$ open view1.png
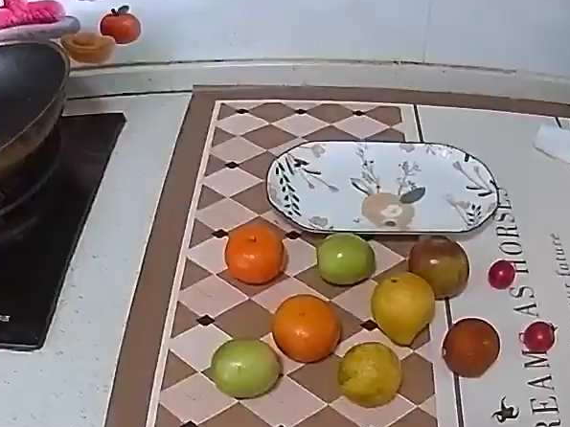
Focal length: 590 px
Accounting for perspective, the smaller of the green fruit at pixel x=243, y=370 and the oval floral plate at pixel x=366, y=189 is the green fruit.
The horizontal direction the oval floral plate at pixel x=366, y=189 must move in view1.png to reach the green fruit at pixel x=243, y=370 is left.
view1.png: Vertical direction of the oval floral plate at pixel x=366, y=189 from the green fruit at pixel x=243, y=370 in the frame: up
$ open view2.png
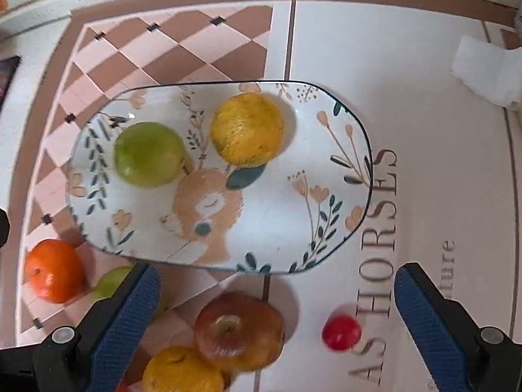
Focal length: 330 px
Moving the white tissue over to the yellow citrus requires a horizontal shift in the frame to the left.
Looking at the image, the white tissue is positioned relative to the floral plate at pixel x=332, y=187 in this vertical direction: up.
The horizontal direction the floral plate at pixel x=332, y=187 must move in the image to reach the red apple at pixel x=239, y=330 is left.
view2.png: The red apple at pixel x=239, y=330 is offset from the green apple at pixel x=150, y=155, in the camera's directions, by 7.6 centimeters right, 11.7 centimeters down and 5.0 centimeters back.
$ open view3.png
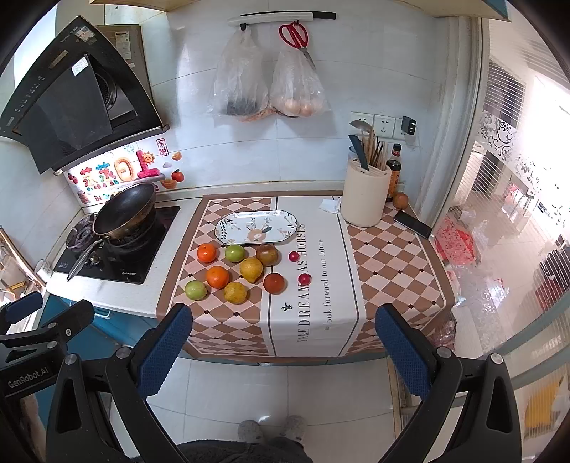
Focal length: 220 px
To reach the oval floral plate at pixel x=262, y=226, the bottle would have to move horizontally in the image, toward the left.
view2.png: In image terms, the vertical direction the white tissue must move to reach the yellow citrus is down.
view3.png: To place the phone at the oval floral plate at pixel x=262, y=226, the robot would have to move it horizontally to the left in the image.
